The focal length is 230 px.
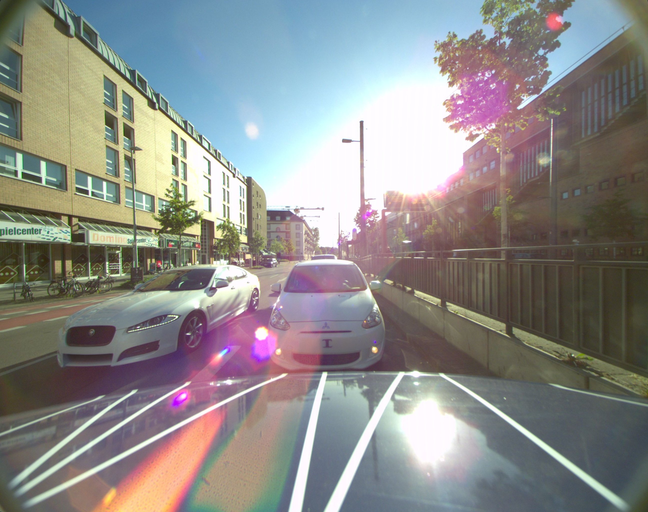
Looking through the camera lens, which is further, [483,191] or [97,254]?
[483,191]

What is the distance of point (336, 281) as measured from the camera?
459cm

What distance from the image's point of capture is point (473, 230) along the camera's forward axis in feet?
142

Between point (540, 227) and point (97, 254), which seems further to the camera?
point (540, 227)

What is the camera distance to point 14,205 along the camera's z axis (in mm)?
12721

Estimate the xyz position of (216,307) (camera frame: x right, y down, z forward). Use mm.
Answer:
(-2211, 993, 4628)

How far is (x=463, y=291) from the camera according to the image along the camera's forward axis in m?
3.28

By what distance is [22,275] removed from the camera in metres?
13.8

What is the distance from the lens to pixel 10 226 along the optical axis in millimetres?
12198

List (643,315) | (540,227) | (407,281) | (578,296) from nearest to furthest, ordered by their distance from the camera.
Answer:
(643,315) → (578,296) → (407,281) → (540,227)

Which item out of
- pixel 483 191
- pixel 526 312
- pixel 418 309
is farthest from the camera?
pixel 483 191

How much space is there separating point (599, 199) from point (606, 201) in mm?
5573

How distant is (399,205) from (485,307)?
628cm

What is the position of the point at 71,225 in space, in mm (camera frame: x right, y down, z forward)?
(-17608, -2271, 15760)

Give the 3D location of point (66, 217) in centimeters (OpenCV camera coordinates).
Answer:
(-1750, -274, 1541)

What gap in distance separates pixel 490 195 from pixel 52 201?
5248 centimetres

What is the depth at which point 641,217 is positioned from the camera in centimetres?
1940

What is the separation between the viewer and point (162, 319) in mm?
3490

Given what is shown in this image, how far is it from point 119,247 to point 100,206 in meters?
4.11

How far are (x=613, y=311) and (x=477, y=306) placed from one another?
56.2 inches

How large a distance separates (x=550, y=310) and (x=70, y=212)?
23824 millimetres

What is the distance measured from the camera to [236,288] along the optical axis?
18.7ft
